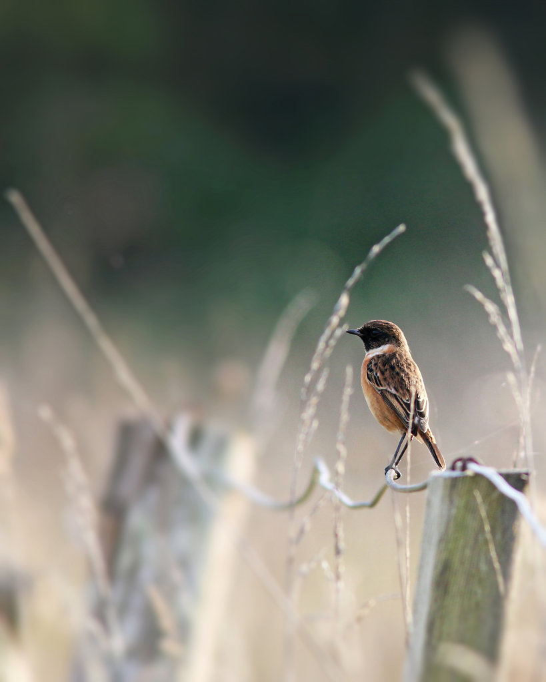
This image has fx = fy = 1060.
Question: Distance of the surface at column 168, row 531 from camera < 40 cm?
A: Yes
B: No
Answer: B

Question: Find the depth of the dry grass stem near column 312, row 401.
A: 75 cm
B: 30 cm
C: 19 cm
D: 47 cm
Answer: A

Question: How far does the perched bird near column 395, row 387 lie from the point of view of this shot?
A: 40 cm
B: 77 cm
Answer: B

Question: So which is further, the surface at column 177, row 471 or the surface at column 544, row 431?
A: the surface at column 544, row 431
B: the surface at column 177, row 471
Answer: B

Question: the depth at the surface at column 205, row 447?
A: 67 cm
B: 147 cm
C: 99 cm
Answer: C

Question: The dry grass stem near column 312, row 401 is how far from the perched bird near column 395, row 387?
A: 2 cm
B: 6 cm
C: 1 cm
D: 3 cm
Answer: B

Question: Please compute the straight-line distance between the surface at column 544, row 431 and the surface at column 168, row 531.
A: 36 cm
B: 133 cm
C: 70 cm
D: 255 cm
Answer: A

